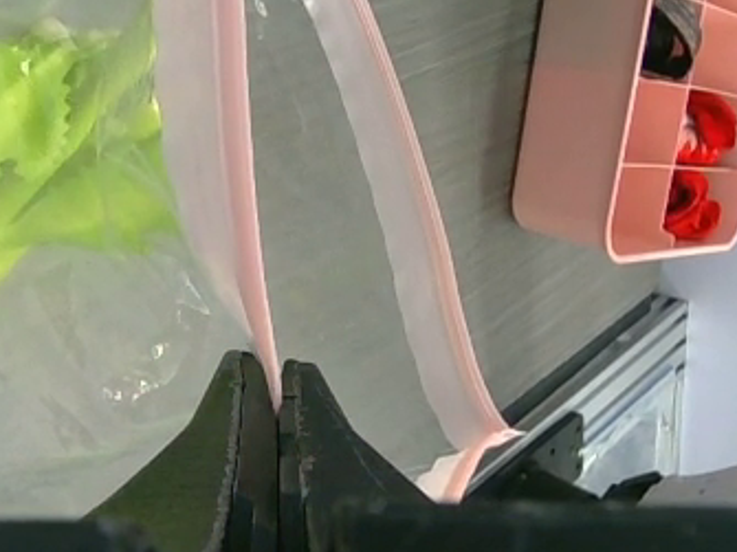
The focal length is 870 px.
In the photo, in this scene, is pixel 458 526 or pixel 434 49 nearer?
pixel 458 526

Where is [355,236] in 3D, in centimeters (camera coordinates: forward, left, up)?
(51.9, 0.9, 2.4)

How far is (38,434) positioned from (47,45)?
0.544 ft

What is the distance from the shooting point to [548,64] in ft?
1.964

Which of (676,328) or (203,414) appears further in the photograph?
(676,328)

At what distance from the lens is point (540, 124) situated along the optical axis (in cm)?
60.6

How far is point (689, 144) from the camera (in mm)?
682

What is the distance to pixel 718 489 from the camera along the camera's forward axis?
55.4 cm

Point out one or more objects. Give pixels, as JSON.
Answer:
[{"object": "pink zipper", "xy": [210, 102]}]

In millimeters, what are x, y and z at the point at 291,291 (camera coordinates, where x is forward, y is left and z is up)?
(491, 45, -9)

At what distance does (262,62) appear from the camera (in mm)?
429

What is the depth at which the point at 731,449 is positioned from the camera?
938 millimetres

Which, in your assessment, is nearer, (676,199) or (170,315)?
(170,315)

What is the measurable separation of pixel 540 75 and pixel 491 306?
169 mm

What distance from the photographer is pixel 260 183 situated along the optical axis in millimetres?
456

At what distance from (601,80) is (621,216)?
0.123m

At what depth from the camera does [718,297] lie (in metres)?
0.888

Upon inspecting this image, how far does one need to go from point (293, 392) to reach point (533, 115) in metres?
0.523
